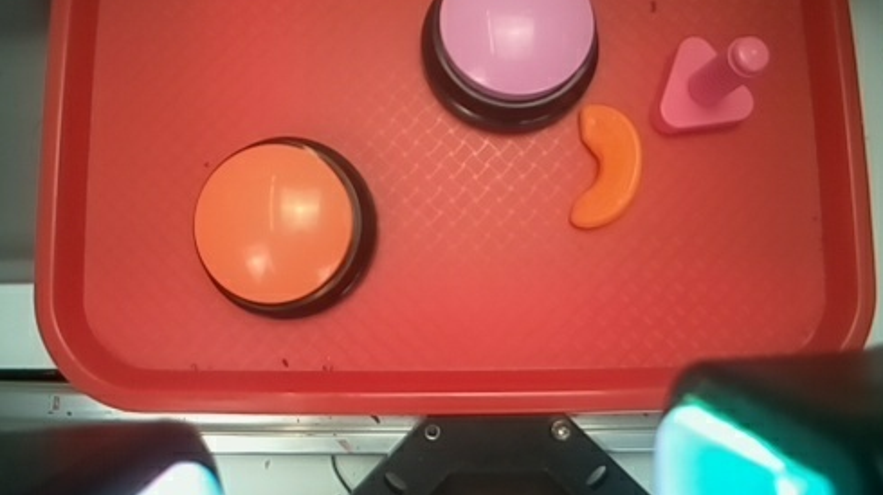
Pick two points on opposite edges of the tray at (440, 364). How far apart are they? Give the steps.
True size ≈ 41.4 cm
Edges: (45, 120), (860, 120)
Size in pixels = 860 - 45 = 815 px
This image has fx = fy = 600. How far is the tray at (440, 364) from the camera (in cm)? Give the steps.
Depth = focal length * true size / size in pixels = 600 * 41.4 / 815 = 30.5 cm
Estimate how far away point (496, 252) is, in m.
0.301
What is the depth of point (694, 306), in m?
0.299
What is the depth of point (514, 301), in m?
0.299
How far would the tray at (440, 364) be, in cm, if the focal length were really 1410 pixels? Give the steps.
Depth = focal length * true size / size in pixels = 1410 * 41.4 / 815 = 71.6 cm
